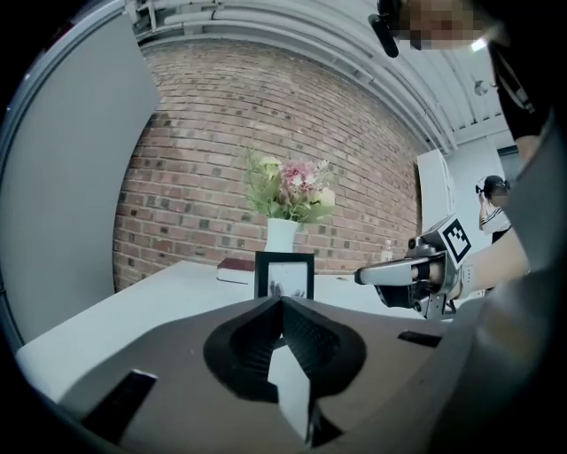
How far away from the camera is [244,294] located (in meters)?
0.34

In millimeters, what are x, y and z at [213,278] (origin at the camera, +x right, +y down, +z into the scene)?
(-234, 179, 398)

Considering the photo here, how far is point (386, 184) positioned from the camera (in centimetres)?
85.7

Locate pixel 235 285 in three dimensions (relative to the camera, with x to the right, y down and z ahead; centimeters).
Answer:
(-15.3, 19.0, 38.9)

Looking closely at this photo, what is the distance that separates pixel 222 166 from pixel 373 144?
1081 mm

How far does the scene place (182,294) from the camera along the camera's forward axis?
0.26 meters

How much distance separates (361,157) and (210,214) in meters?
0.97

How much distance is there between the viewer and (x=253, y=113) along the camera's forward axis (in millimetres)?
585

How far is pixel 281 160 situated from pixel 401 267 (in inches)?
25.10

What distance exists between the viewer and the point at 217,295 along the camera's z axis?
0.30 metres

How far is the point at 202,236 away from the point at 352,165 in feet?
3.03

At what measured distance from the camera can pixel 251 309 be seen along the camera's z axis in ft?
0.25

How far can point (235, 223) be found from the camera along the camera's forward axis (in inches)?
22.06

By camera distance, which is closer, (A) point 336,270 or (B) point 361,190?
(A) point 336,270

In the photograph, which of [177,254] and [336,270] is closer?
[177,254]

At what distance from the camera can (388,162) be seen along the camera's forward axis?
2.896 ft

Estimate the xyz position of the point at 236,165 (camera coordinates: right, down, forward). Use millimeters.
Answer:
(-213, -275, 564)

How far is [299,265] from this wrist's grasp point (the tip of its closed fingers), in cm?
11.0

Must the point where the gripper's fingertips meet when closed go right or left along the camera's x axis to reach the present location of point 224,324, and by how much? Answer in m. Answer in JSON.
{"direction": "left", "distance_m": 0.036}

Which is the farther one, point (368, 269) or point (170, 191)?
point (170, 191)

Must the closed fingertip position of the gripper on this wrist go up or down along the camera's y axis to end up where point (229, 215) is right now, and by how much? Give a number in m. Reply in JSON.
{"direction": "up", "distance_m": 0.098}

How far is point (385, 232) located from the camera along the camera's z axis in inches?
32.92

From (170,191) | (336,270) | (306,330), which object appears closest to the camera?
(306,330)

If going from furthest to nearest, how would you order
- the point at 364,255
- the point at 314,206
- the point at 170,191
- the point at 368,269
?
the point at 364,255
the point at 170,191
the point at 314,206
the point at 368,269

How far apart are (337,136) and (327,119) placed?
14.2 cm

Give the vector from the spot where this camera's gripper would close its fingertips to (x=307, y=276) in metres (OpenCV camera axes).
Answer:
(0.035, 0.036, 0.114)

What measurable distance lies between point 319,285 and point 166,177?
81.3 centimetres
